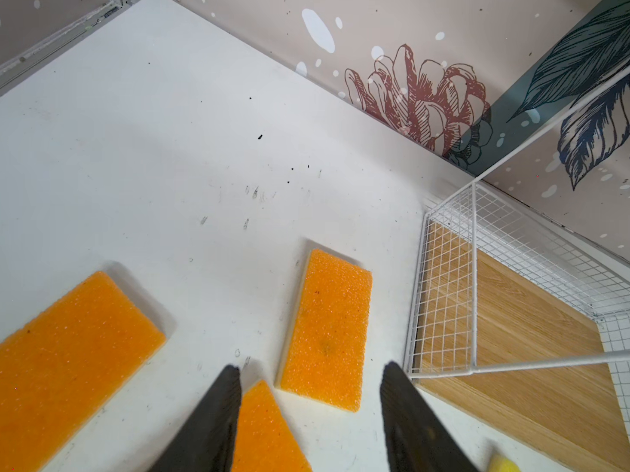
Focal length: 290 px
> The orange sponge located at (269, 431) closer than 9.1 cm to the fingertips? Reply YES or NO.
NO.
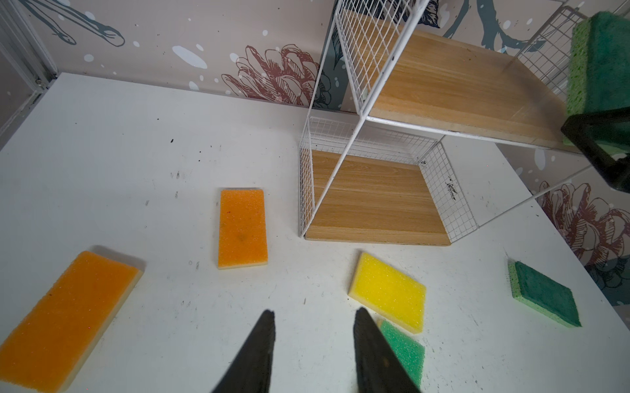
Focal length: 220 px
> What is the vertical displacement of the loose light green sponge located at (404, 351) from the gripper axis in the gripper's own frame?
Offset is 23.1 cm down.
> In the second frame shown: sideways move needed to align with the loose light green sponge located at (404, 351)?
About 12.6 cm right, I think.
